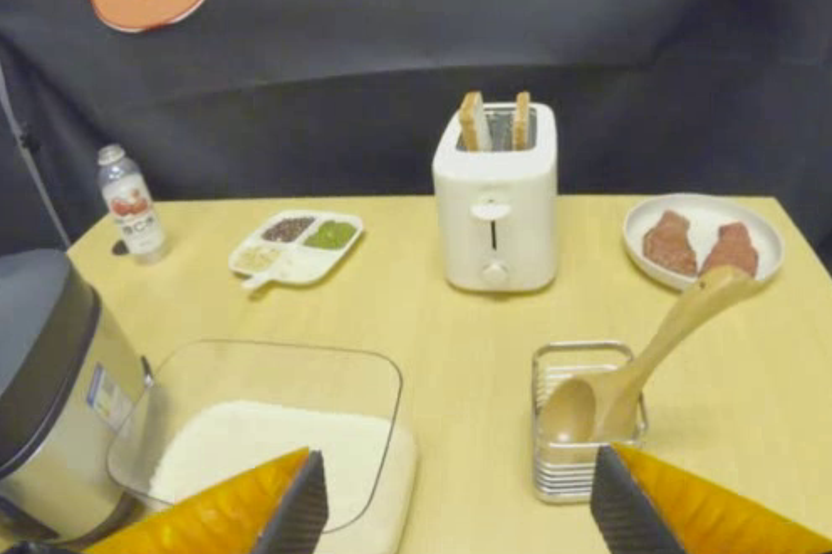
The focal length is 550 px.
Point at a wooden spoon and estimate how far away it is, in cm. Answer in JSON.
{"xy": [587, 413], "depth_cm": 35.0}
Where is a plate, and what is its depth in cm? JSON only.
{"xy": [707, 212], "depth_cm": 68.2}
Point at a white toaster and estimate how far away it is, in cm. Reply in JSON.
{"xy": [490, 183], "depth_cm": 52.3}
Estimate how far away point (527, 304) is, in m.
0.582
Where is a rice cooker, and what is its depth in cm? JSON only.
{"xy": [20, 363], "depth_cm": 26.9}
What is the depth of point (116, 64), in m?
0.802
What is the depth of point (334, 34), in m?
0.811
